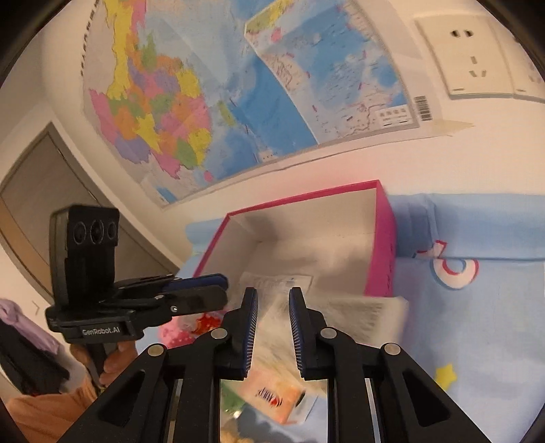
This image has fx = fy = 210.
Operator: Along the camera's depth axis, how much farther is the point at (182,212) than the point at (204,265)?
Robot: 347mm
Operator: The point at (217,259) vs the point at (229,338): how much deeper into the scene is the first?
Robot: 294mm
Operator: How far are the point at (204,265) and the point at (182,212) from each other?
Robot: 429mm
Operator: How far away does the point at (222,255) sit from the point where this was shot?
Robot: 379mm
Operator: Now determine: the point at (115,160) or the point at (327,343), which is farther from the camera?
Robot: the point at (115,160)
